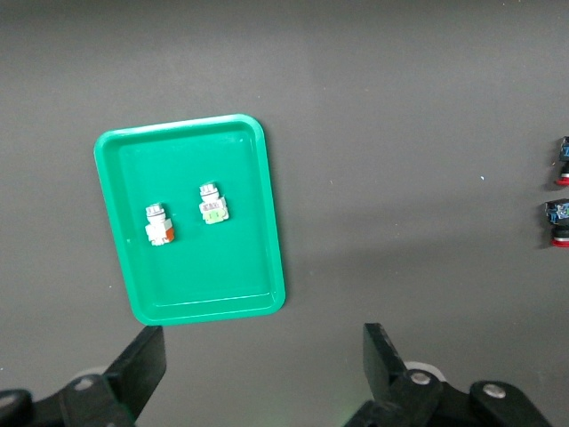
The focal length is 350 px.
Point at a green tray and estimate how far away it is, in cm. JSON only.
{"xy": [218, 271], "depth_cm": 59.9}
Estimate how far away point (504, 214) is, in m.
0.57
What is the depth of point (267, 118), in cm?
54.1
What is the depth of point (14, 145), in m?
0.55
